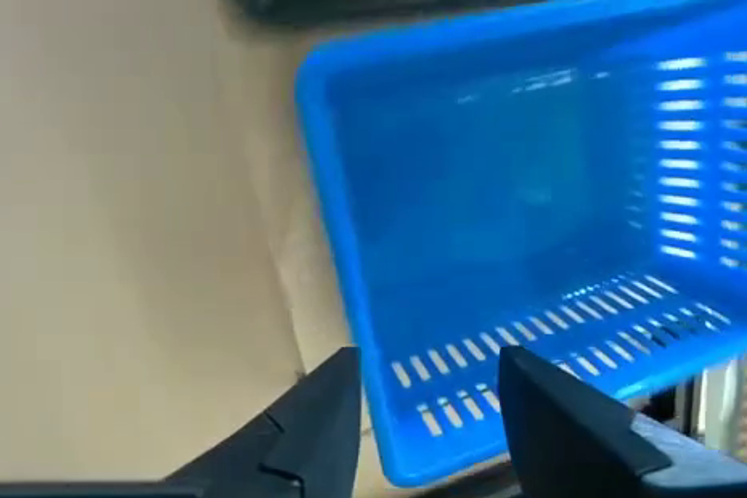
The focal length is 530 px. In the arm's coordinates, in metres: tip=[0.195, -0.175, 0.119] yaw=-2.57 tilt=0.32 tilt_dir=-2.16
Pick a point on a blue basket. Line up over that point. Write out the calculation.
Blue basket: at (558, 211)
Spot straight below the gripper: (333, 269)
Error right in the image ≈ 0.099 m
Error up in the image ≈ 0.024 m
Image right, in the arm's axes = (cos(yaw), sin(yaw)) = (cos(-2.57), sin(-2.57)) = (-0.841, -0.541)
Image up, in the arm's axes = (-sin(yaw), cos(yaw)) = (0.541, -0.841)
Move = error right * image right + error up * image up = 0.099 * (-0.841, -0.541) + 0.024 * (0.541, -0.841) = (-0.070, -0.074) m
New position = tip + move = (0.195, -0.175) + (-0.070, -0.074) = (0.125, -0.249) m
Length of the move = sqrt((-0.070)^2 + (-0.074)^2) = 0.102 m
Already lined up (within 0.02 m)? 0.102 >= 0.02, so no
